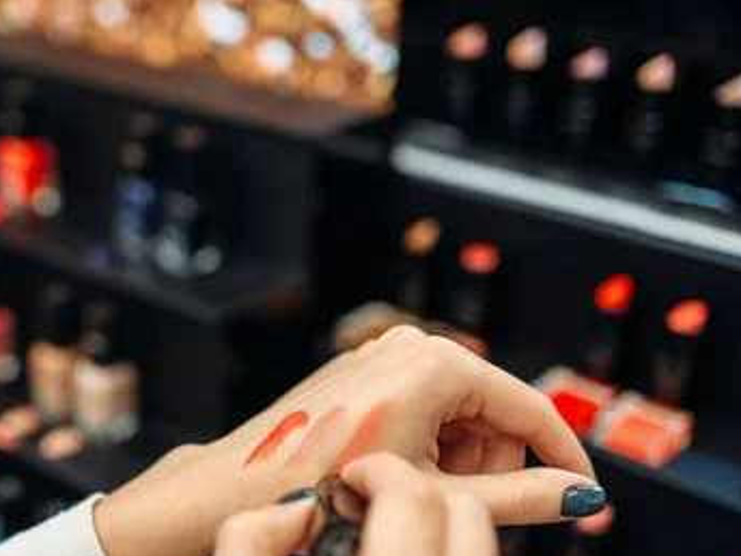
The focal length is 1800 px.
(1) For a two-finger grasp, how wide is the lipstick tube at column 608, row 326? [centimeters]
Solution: approximately 2.0 centimeters
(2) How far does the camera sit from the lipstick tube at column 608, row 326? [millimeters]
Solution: approximately 1100 millimeters
